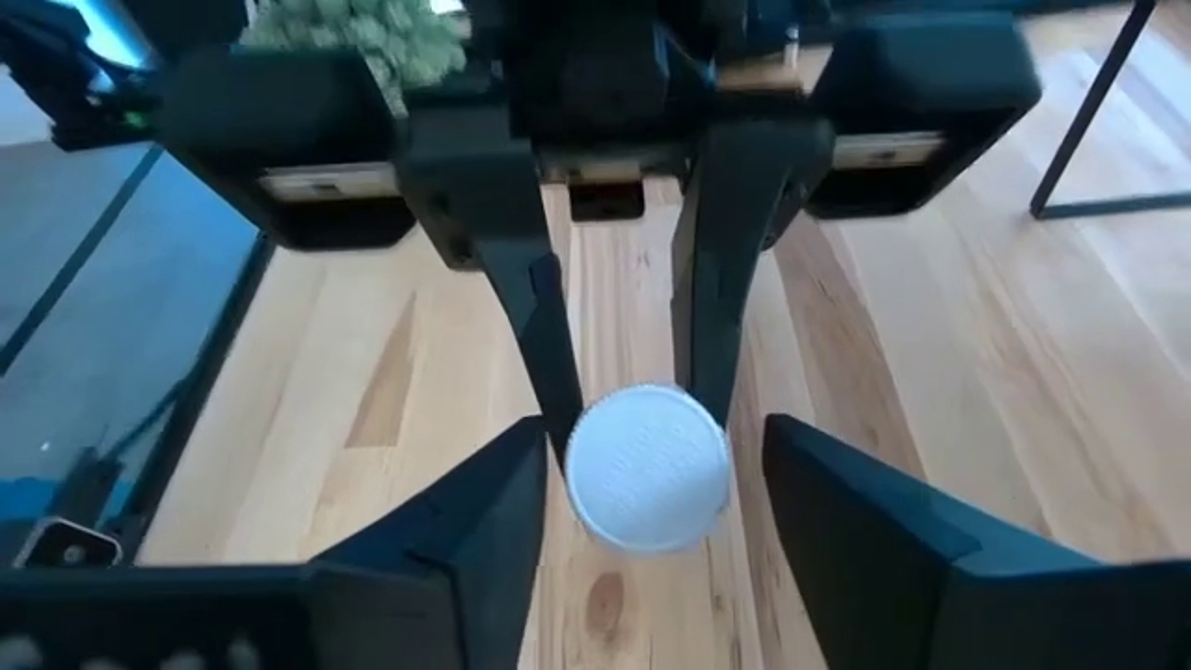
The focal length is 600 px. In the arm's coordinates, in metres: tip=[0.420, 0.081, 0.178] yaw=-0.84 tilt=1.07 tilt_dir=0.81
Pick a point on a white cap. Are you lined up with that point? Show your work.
White cap: pixel (644, 464)
Where the gripper would land if lowered vertically: (664, 440)
Gap right in the picture ≈ -0.003 m
Gap up in the picture ≈ -0.011 m
Picture right, in the arm's axes = (cos(yaw), sin(yaw)) = (cos(-0.84), sin(-0.84)) = (0.667, -0.745)
Picture up, in the arm's axes = (-sin(yaw), cos(yaw)) = (0.745, 0.667)
Move = gap right × picture right + gap up × picture up = -0.003 × (0.667, -0.745) + (-0.011) × (0.745, 0.667) = (-0.010, -0.005) m
Goal = tip + move = (0.420, 0.081) + (-0.010, -0.005) = (0.410, 0.076) m
Length of the move = √((-0.010)² + (-0.005)²) = 0.011 m
Lined up (within 0.02 m)? 0.011 < 0.02, so yes
